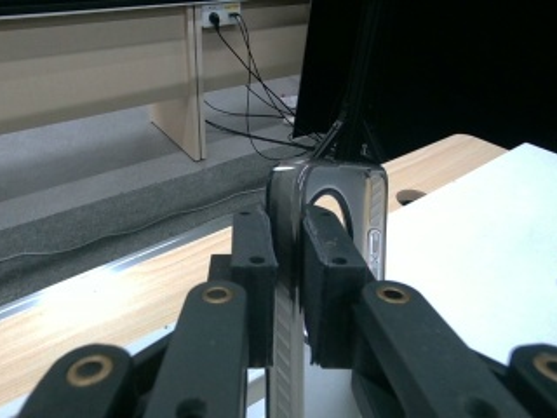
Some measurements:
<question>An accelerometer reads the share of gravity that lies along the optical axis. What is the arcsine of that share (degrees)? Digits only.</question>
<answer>35</answer>
